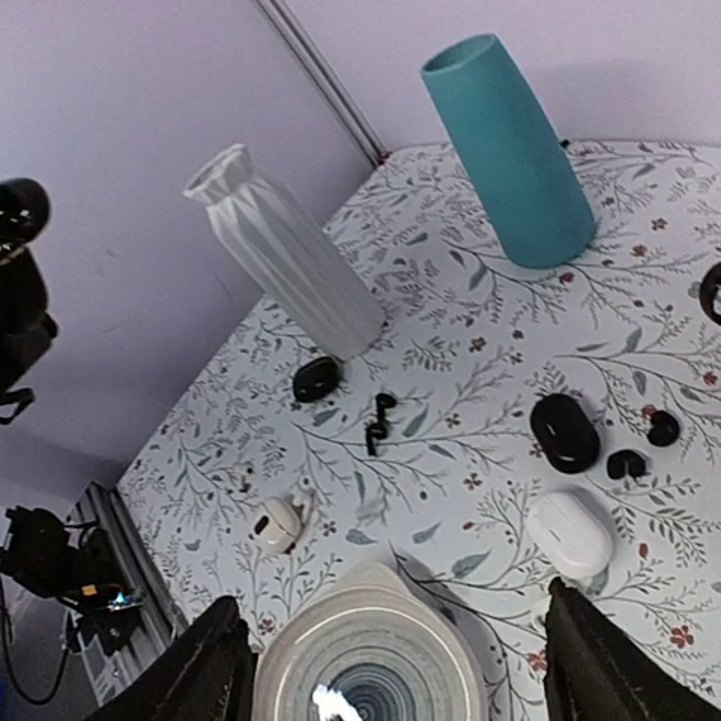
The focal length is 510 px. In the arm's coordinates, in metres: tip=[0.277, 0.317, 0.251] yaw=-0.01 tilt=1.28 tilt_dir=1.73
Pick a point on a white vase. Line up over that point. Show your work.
White vase: pixel (259, 221)
Going straight down, the gripper lands at: (601, 693)
Offset right in the picture: about -0.150 m
Offset up in the picture: about 0.357 m
Picture right, in the arm's axes = (cos(yaw), sin(yaw)) = (cos(-0.01), sin(-0.01)) = (1.000, -0.010)
Picture up, in the arm's axes = (-sin(yaw), cos(yaw)) = (0.010, 1.000)
Move = offset right * picture right + offset up * picture up = -0.150 * (1.000, -0.010) + 0.357 * (0.010, 1.000) = (-0.146, 0.358) m
Goal = tip + move = (0.277, 0.317) + (-0.146, 0.358) = (0.131, 0.675) m
Length of the move = sqrt((-0.146)^2 + 0.358^2) = 0.387 m
Already lined up (within 0.02 m)? 0.387 >= 0.02, so no
